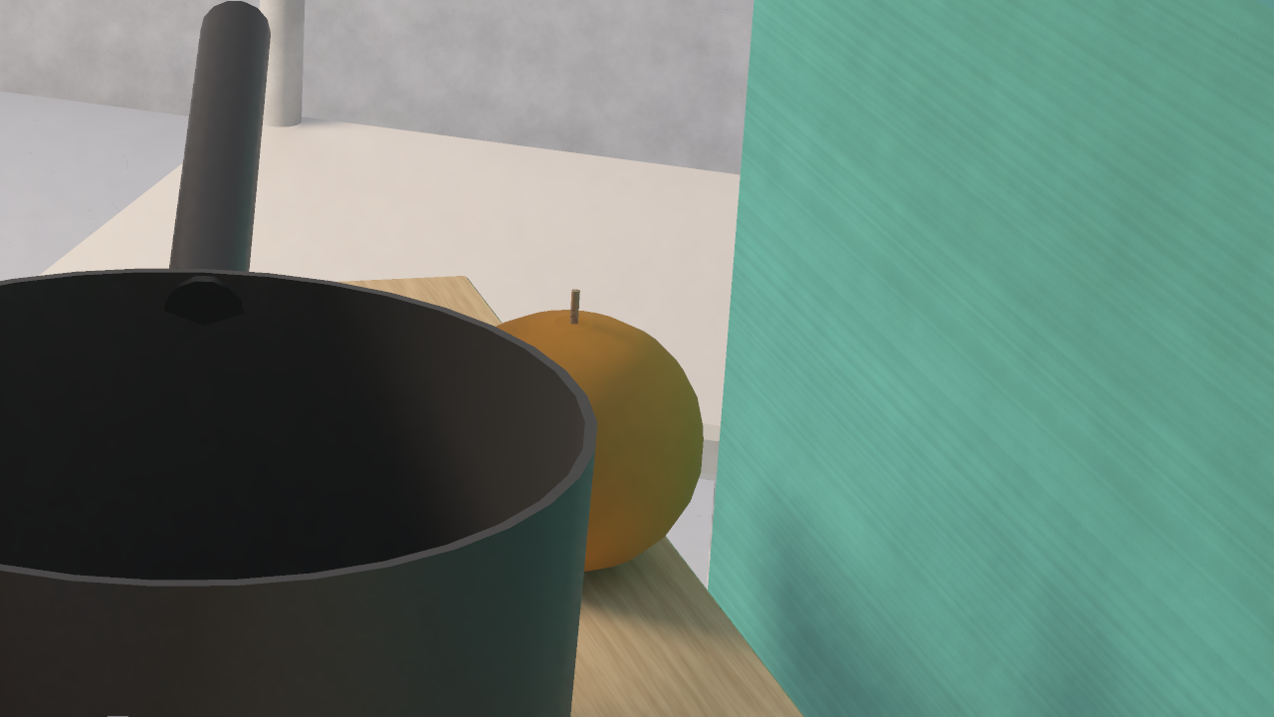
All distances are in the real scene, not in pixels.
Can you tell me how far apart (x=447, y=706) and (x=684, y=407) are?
0.810 ft

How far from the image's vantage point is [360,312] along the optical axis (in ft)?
2.853

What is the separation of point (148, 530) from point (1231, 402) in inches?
11.79

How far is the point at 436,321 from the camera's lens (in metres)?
0.859

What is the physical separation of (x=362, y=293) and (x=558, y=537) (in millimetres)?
139

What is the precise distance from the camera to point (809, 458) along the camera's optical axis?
47.49 inches

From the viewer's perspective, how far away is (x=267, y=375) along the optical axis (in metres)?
0.883

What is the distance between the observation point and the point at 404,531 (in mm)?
882

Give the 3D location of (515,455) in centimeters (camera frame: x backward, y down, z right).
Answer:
(-84.6, 2.5, -3.2)

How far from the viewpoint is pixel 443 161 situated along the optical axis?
2.000 meters

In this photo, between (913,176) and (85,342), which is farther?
(913,176)

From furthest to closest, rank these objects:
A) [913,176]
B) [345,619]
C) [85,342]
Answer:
[913,176]
[85,342]
[345,619]

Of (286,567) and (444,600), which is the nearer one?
(444,600)

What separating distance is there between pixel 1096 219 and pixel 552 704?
0.277 m

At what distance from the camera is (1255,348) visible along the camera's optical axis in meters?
0.880

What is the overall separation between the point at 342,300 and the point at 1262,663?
26.8cm

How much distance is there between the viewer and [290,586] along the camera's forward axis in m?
0.697

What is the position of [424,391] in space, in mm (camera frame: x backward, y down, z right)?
(-867, 9, -57)

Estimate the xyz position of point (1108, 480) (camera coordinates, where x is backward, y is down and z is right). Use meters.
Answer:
(-0.970, 0.036, 0.140)

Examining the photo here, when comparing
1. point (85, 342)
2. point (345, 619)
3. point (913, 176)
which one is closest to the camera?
point (345, 619)

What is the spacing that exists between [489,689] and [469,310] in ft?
1.513

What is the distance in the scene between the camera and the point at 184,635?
696 millimetres

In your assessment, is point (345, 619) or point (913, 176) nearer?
point (345, 619)
